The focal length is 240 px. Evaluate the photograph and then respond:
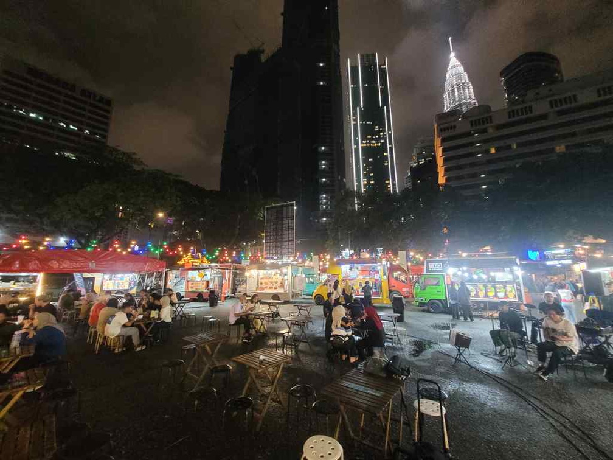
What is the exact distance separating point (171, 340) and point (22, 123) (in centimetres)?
6918

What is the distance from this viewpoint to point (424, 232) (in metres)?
24.7

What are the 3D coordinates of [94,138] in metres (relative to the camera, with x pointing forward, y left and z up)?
(56.78, 49.83, 21.52)

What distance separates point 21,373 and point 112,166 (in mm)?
20917

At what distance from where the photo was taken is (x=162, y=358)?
22.4 ft

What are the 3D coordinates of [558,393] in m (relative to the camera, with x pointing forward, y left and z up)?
(4.77, -4.98, -3.24)

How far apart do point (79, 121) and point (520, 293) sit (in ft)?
269

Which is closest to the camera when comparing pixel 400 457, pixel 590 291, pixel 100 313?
pixel 400 457

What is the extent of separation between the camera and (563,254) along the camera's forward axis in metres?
17.1

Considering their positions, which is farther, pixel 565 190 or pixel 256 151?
pixel 256 151

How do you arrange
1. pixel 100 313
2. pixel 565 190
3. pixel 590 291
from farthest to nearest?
pixel 565 190 → pixel 590 291 → pixel 100 313

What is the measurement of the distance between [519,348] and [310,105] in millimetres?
58418

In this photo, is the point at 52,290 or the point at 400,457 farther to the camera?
the point at 52,290

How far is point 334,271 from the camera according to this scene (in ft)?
59.7

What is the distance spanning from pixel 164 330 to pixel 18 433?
7070mm

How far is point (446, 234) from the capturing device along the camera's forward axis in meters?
24.4

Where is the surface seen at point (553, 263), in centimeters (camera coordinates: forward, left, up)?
(1930, -1971, -270)

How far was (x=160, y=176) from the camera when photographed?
67.3 ft

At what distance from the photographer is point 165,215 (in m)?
21.5

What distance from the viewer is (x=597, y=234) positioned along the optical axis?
48.9ft

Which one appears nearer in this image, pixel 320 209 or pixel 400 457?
pixel 400 457

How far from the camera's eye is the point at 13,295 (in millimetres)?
12000

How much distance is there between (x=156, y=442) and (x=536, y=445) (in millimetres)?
5283
